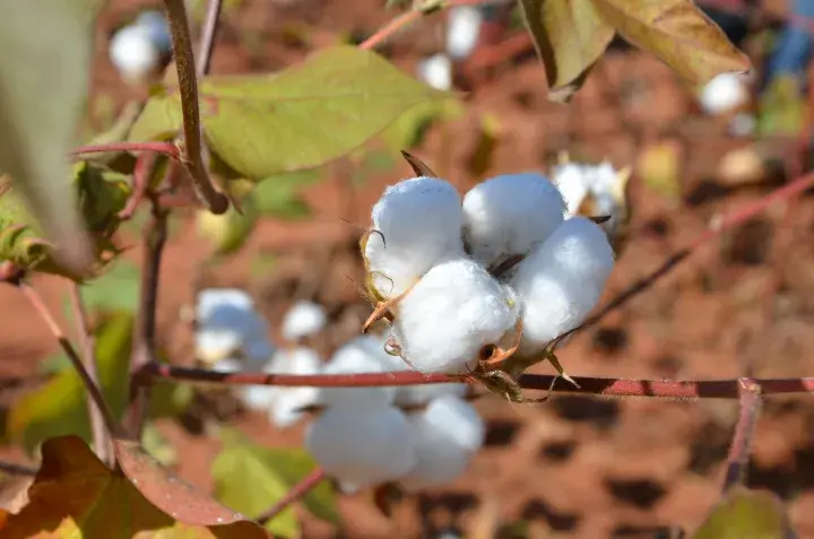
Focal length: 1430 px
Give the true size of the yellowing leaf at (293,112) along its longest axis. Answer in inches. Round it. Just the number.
4

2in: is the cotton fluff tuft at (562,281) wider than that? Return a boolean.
False

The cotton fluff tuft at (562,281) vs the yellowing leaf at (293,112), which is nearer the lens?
cotton fluff tuft

